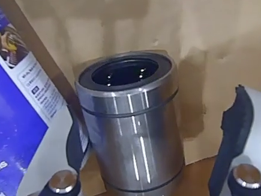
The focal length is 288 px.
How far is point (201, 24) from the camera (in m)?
0.158
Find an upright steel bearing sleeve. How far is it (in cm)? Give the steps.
Location: (134, 139)
Opposite edges: (89, 137), (177, 120)
Apparent size = sqrt((177 - 89)^2 + (137 - 120)^2) = 90 px
True size ≈ 4.6 cm
Distance from the camera = focal length * true size / apparent size = 288 * 4.6 / 90 = 14.7 cm
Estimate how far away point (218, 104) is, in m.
0.185
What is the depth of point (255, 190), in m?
0.078
